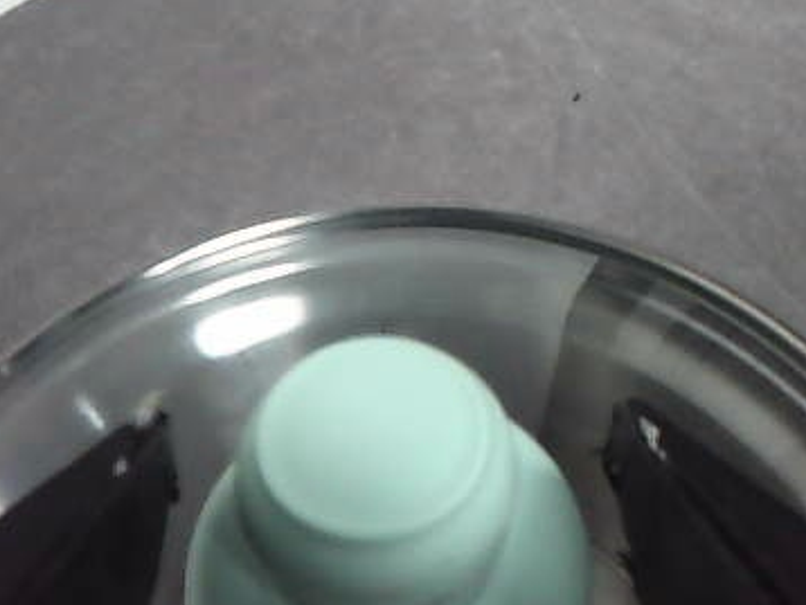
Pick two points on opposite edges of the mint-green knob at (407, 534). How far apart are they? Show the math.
True size ≈ 4.7 cm
Edges: (194, 534), (584, 534)
Size in pixels = 584 - 194 = 390 px
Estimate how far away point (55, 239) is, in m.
0.41
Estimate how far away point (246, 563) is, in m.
0.11
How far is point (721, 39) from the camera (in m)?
0.48
